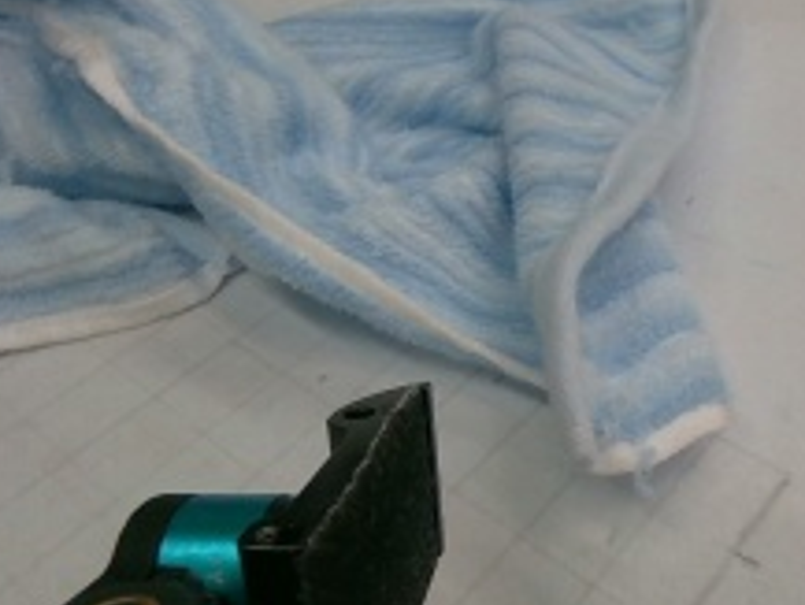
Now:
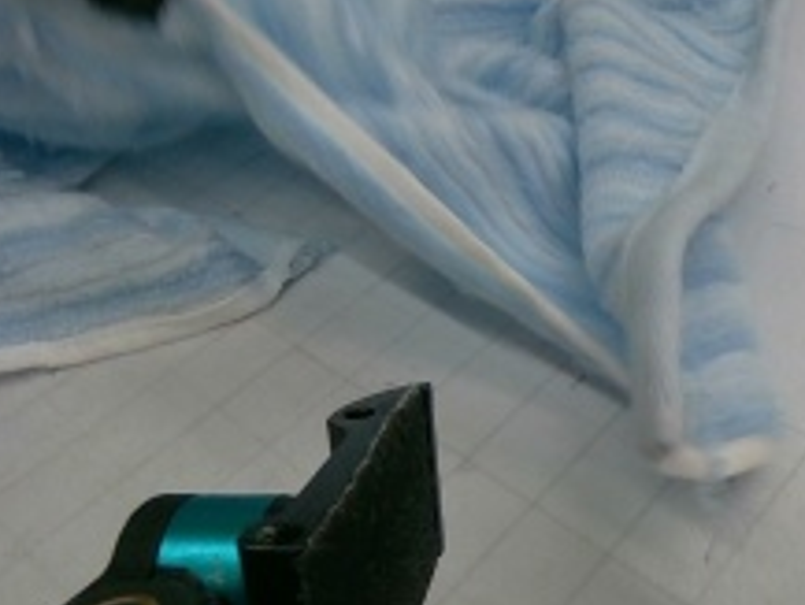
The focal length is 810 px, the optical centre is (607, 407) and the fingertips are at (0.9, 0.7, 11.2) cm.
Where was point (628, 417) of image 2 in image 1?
[547, 412]
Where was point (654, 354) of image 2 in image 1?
[574, 356]
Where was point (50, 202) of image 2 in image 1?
[1, 194]
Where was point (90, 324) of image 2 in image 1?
[33, 312]
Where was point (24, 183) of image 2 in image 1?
out of view
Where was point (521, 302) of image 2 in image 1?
[446, 304]
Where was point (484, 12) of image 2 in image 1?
[425, 25]
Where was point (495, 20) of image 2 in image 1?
[436, 32]
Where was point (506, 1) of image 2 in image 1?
[447, 15]
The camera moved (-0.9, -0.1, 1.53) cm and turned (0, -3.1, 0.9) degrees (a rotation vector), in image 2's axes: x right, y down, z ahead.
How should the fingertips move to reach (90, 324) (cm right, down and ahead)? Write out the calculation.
Same point in image 1: (33, 312)
Lens distortion: small
Corrected for the turn = (33, 312) rotated by (0, 3.1, -0.9) degrees = (95, 324)
Disparity in x = 95 − 90 = 5 px, too small to triangulate
Depth by eye ≈ 20.7 cm
Right of the camera = (x − centre x) × depth ÷ focal length = (90 − 607) × 20.7 ÷ 810 = -13.2 cm
Down from the camera = (y − centre y) × depth ÷ focal length = (324 − 407) × 20.7 ÷ 810 = -2.1 cm
Offset = (right, down, depth) − fingertips = (-13.2, -2.1, 20.7) − (0.9, 0.7, 11.2) = (-14.1, -2.8, 9.5) cm
Between the fingers? no
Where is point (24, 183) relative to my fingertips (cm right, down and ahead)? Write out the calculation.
Same point in image 1: out of view, so can't triangulate
Depth by eye ≈ 22.3 cm
Right of the camera ≈ -16.3 cm
Down from the camera ≈ -6.2 cm
Offset = (right, down, depth) − fingertips = (-16.3, -6.2, 22.3) − (0.9, 0.7, 11.2) = (-17.2, -6.9, 11.1) cm
Between the fingers? no
